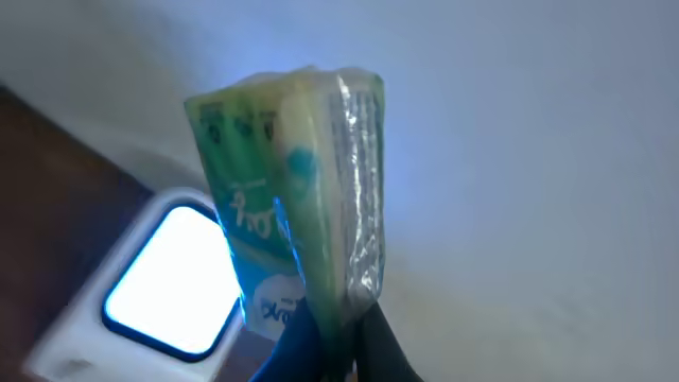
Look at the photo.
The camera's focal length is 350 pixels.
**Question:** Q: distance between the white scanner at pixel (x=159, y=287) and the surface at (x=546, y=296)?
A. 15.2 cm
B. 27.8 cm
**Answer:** B.

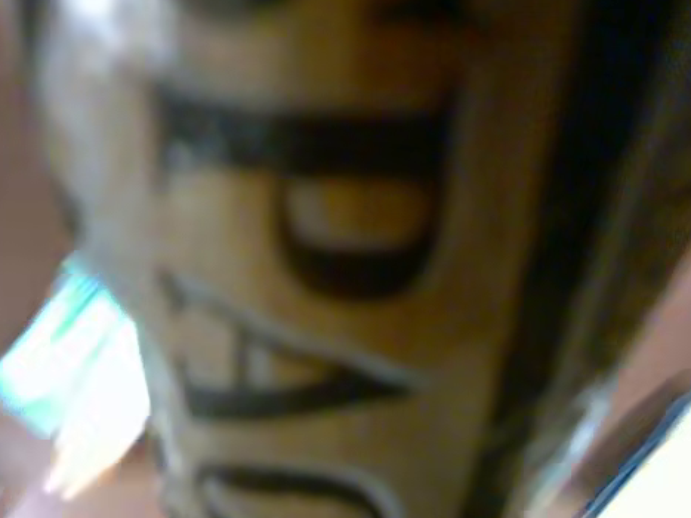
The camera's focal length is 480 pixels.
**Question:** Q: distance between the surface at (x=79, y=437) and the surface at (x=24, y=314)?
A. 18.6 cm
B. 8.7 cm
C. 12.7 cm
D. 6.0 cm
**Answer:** C.

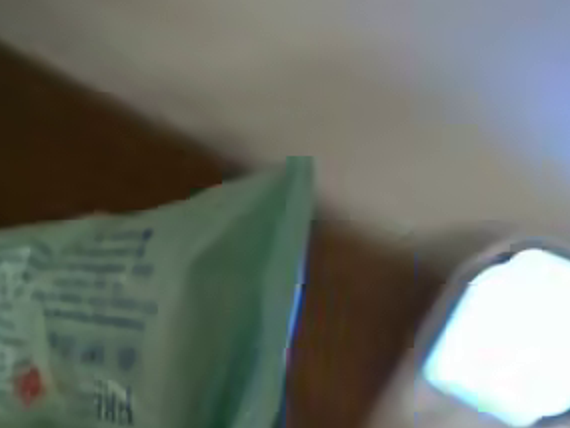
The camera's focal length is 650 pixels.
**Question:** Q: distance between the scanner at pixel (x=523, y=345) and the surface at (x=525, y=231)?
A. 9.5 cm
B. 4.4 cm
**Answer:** A.

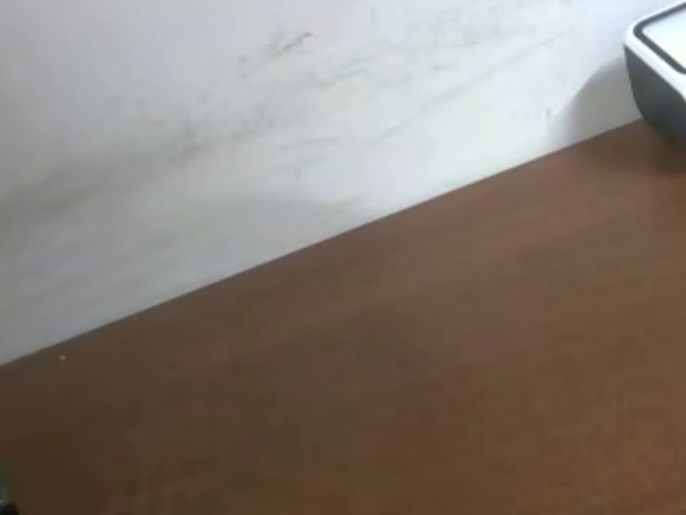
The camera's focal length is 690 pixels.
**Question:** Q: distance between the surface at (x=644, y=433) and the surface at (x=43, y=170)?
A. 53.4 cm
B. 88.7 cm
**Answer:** A.

